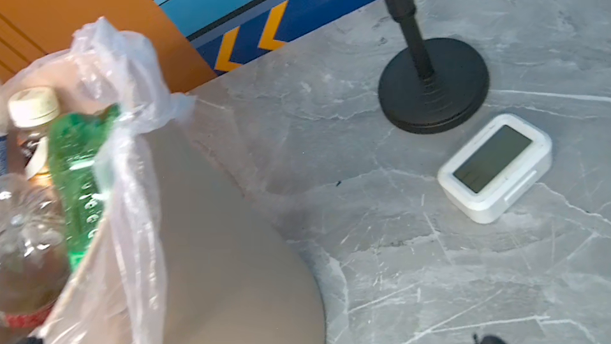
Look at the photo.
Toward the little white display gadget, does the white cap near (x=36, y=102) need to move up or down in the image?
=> down
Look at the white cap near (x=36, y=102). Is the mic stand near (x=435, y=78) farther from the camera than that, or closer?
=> farther
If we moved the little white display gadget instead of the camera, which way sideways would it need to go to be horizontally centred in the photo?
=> left
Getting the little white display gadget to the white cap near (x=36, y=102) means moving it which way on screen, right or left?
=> left
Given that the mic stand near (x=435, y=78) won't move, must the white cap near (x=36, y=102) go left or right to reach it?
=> right
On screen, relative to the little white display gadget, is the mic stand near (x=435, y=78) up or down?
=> up
